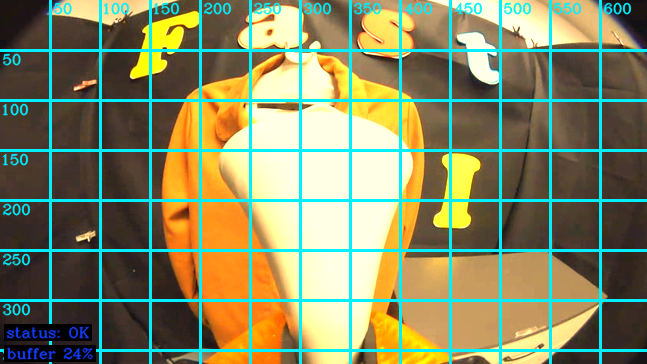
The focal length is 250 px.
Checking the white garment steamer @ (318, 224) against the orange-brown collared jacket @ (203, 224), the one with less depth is the white garment steamer.
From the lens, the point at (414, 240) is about 0.86m away.
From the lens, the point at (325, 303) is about 0.09m away.
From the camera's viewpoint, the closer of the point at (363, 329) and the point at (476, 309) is the point at (363, 329).
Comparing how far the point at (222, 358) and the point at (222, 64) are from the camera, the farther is the point at (222, 64).
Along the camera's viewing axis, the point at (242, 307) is 0.37m out.
